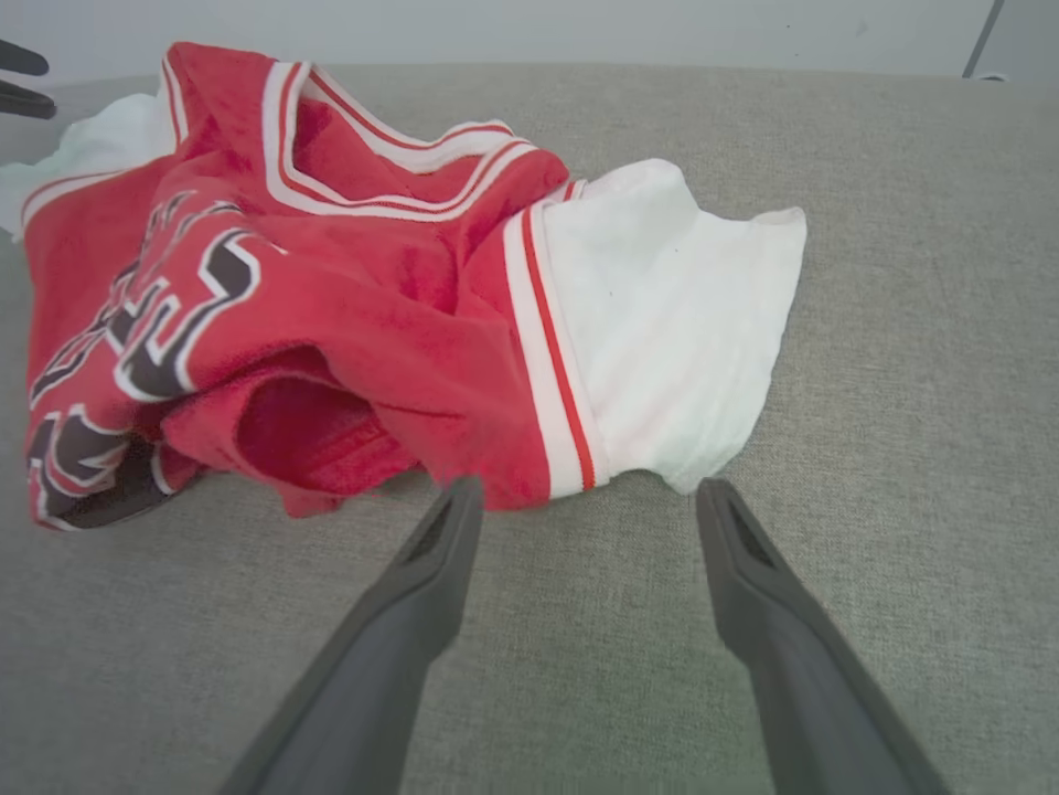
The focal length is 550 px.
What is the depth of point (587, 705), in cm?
15.8
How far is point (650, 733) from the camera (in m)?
0.154
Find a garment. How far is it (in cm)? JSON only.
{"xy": [350, 301], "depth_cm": 12.8}
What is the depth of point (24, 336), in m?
0.251
